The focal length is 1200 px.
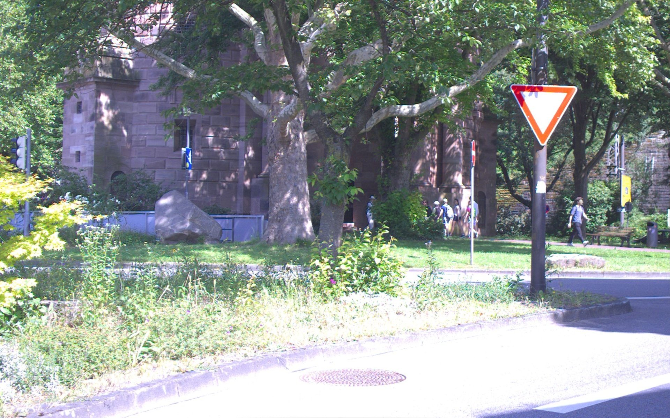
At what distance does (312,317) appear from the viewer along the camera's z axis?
38.4 feet

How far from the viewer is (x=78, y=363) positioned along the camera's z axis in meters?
8.41

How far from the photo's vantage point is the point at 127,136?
50924mm

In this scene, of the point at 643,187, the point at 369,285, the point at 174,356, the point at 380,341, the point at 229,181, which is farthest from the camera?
the point at 643,187

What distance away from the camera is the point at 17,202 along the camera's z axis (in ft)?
35.4

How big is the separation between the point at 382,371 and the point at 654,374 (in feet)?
7.27

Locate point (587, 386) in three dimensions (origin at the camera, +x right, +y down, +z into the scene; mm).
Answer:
(1977, 1401, 9290)

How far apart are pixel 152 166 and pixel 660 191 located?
1608 inches

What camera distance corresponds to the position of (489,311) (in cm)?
1287

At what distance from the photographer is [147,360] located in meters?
9.39

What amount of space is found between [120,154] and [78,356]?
4299cm

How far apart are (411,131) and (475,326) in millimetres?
31049

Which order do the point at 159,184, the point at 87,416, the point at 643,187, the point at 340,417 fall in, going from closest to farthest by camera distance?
the point at 87,416 < the point at 340,417 < the point at 159,184 < the point at 643,187

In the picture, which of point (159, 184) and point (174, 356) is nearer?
point (174, 356)

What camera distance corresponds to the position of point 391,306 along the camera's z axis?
13.0m

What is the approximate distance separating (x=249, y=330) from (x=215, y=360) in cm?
79

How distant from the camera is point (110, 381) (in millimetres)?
8242

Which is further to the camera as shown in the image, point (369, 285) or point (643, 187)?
point (643, 187)

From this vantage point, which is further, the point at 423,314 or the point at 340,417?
the point at 423,314

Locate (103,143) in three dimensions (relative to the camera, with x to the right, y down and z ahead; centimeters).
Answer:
(-969, -259, 5045)

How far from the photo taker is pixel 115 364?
8645 mm

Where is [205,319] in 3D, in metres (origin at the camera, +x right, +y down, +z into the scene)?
(-1.07, 0.95, 10.02)

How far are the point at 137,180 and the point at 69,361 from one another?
124 feet
